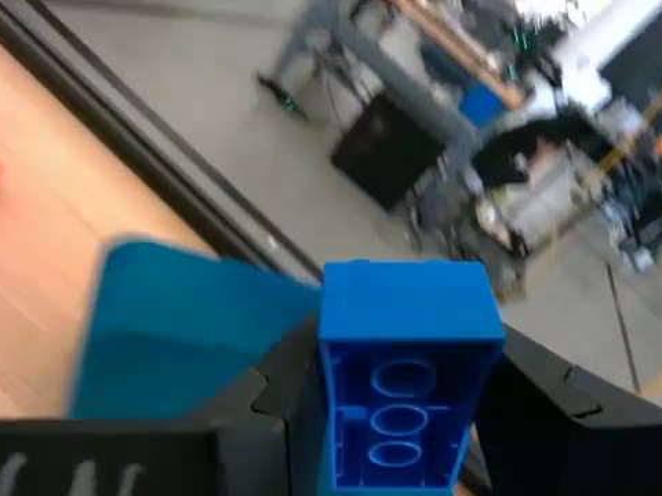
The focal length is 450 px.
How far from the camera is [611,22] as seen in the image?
101.04 inches

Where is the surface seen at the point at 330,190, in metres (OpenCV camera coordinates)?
(-0.001, -0.289, 2.263)

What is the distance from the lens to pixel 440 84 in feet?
11.308

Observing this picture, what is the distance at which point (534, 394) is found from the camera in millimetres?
65

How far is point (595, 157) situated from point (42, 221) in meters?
2.563

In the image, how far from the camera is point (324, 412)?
87 millimetres

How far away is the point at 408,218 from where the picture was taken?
8.252ft

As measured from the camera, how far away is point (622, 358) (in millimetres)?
2956

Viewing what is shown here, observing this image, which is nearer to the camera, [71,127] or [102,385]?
[102,385]

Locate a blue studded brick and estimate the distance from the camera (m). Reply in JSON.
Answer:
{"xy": [406, 372], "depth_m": 0.082}

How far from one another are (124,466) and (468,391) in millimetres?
64

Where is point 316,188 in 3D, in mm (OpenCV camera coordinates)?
(-68, -293, 2193)

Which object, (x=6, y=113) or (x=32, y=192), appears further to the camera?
(x=6, y=113)

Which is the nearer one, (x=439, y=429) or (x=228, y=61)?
(x=439, y=429)

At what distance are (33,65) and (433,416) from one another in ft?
1.279

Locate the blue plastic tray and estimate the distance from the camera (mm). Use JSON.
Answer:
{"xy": [168, 331], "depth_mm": 265}

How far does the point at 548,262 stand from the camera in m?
2.832

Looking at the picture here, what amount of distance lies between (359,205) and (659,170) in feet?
5.103

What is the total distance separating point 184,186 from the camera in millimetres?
334
